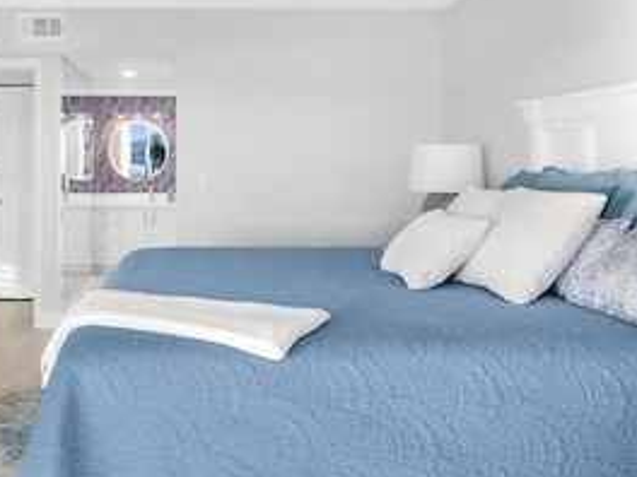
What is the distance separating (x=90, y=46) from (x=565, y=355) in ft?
12.6

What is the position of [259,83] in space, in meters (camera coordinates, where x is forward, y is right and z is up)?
(4.73, -0.45, 1.14)

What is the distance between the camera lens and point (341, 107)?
4858 mm

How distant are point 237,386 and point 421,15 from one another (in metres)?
3.93

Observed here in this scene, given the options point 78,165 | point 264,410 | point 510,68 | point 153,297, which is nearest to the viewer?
point 264,410

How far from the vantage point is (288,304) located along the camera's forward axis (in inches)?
87.3

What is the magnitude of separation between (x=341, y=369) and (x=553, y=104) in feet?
7.49

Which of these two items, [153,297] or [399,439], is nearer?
[399,439]

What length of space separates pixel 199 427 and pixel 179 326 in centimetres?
28

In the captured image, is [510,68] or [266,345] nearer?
[266,345]

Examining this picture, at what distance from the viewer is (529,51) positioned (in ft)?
12.4

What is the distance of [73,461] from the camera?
153cm

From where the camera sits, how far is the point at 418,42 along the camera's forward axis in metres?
4.90

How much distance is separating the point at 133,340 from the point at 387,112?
11.7ft

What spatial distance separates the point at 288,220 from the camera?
4.88 meters

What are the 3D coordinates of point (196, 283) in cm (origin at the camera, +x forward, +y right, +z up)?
(253, -48, -17)

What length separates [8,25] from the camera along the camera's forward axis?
14.0 feet

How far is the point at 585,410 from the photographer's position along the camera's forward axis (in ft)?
5.70

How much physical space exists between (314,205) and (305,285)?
2388 millimetres

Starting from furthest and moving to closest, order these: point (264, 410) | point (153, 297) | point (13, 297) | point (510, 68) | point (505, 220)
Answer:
point (13, 297)
point (510, 68)
point (505, 220)
point (153, 297)
point (264, 410)

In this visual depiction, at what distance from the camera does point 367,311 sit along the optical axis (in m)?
2.11

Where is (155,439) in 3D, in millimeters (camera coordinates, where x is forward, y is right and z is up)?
(1574, -396, -472)

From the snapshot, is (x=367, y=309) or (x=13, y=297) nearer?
(x=367, y=309)
